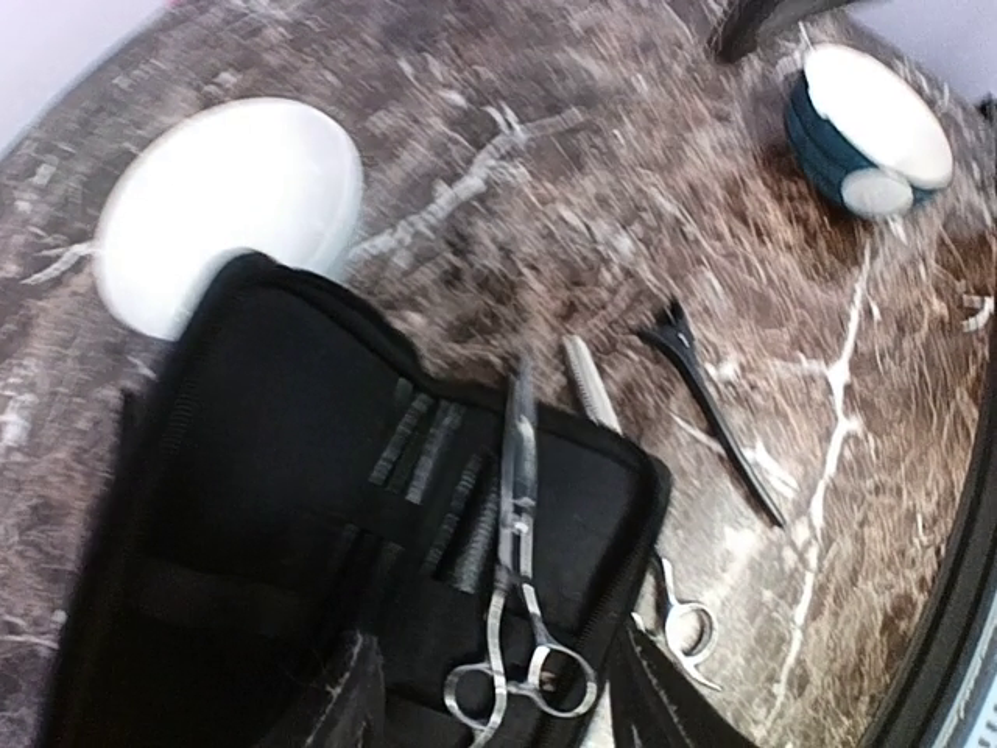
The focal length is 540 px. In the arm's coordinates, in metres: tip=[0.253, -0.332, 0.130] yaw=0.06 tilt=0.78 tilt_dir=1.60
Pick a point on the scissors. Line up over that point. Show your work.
Scissors: pixel (517, 491)
Going straight down, the gripper lands at: (487, 616)
Offset right in the image: about 0.012 m
Offset up in the image: about 0.048 m
Image right, in the arm's axes = (cos(yaw), sin(yaw)) = (cos(0.06), sin(0.06)) = (0.998, 0.060)
Image up, in the arm's axes = (-sin(yaw), cos(yaw)) = (-0.060, 0.998)
Move = offset right * image right + offset up * image up = 0.012 * (0.998, 0.060) + 0.048 * (-0.060, 0.998) = (0.009, 0.049) m
Goal = tip + move = (0.253, -0.332) + (0.009, 0.049) = (0.262, -0.283) m
Length of the move = sqrt(0.009^2 + 0.049^2) = 0.050 m
Lined up before the move (within 0.02 m)? 0.050 >= 0.02, so no
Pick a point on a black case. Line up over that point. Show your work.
Black case: pixel (299, 502)
Going straight down, the gripper lands at: (487, 616)
Offset right in the image: about -0.065 m
Offset up in the image: about 0.040 m
Image right, in the arm's axes = (cos(yaw), sin(yaw)) = (cos(0.06), sin(0.06)) = (0.998, 0.060)
Image up, in the arm's axes = (-sin(yaw), cos(yaw)) = (-0.060, 0.998)
Move = offset right * image right + offset up * image up = -0.065 * (0.998, 0.060) + 0.040 * (-0.060, 0.998) = (-0.067, 0.036) m
Goal = tip + move = (0.253, -0.332) + (-0.067, 0.036) = (0.186, -0.296) m
Length of the move = sqrt((-0.067)^2 + 0.036^2) = 0.076 m
Lined up before the move (within 0.02 m)? 0.076 >= 0.02, so no
